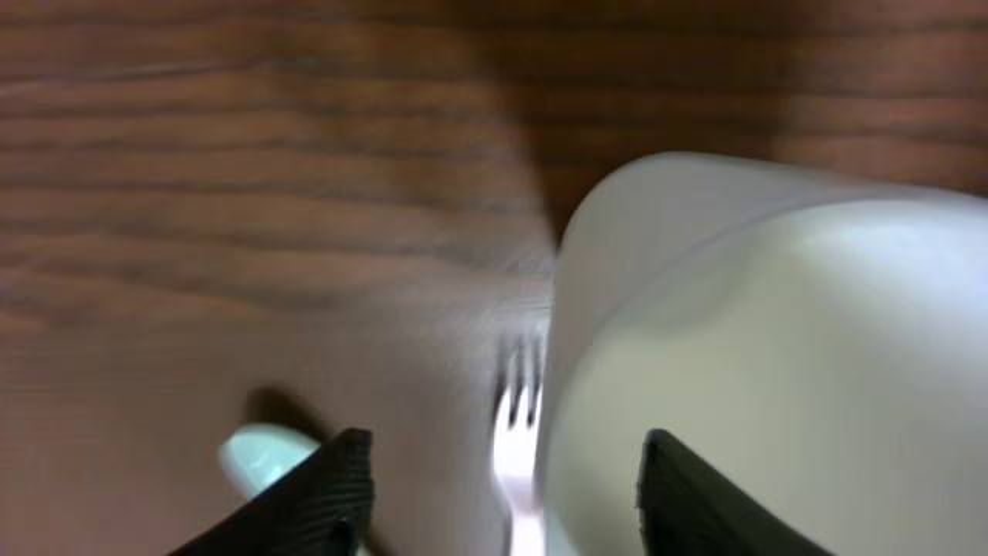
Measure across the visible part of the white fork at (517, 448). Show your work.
True size ≈ 1.4 cm
Edge pixels: (492, 449), (534, 448)
Size in pixels = √((534 - 492)² + (449 - 448)²) = 42 px
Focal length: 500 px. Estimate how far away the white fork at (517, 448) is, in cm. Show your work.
Distance from the camera = focal length × true size / size in pixels = 500 × 1.4 / 42 = 16.7 cm
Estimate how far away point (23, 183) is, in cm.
14.0
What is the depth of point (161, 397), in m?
0.169
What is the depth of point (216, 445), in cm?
17.7
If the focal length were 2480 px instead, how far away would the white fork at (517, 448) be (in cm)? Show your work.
Distance from the camera = focal length × true size / size in pixels = 2480 × 1.4 / 42 = 82.7 cm
